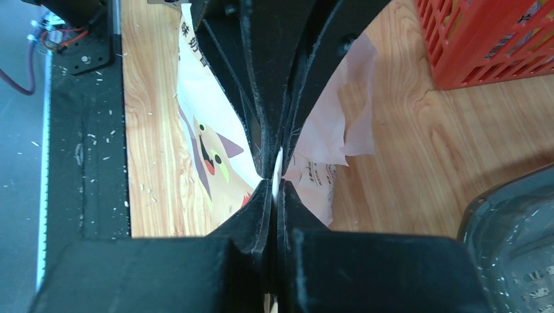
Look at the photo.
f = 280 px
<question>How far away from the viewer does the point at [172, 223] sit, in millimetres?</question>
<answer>Approx. 326 mm</answer>
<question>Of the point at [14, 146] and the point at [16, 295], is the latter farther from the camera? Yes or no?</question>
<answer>No</answer>
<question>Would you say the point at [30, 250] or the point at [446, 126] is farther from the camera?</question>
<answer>The point at [30, 250]</answer>
